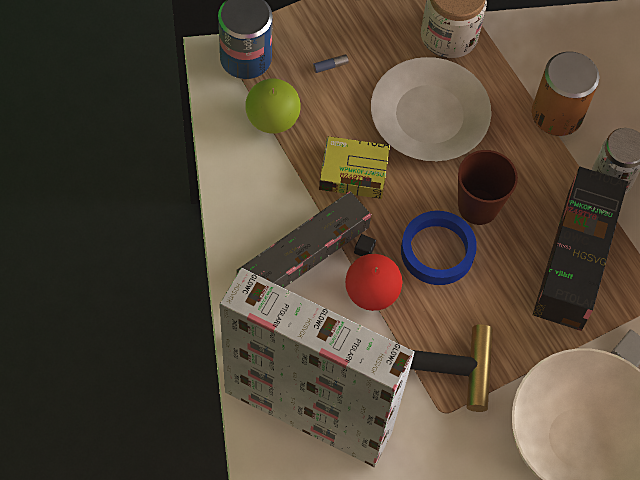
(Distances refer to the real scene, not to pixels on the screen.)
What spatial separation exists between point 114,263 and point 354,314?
112.8cm

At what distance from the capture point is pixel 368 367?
4.901 ft

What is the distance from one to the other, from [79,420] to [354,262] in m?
1.088

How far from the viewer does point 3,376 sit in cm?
274.4

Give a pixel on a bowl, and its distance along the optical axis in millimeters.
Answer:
[579, 417], 1780 millimeters

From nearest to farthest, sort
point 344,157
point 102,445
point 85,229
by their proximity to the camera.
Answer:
point 344,157 → point 102,445 → point 85,229

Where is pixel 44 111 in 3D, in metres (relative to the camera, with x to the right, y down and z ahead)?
(-0.595, -0.278, 3.009)

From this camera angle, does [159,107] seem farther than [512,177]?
Yes

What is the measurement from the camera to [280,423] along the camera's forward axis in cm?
176.5

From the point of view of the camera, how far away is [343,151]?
1904mm

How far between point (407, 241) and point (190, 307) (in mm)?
1051

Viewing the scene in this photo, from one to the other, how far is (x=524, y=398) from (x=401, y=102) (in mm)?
472

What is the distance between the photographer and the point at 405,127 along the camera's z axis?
76.87 inches

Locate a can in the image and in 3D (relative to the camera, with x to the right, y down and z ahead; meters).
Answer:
[565,93], at (0.329, -0.196, 1.864)

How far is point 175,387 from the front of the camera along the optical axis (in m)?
2.748

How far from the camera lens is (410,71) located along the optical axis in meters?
1.981

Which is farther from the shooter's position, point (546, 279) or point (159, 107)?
point (159, 107)

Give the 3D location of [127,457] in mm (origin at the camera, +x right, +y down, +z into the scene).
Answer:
(-371, 419, 2683)

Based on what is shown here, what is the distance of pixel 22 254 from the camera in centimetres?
286.0
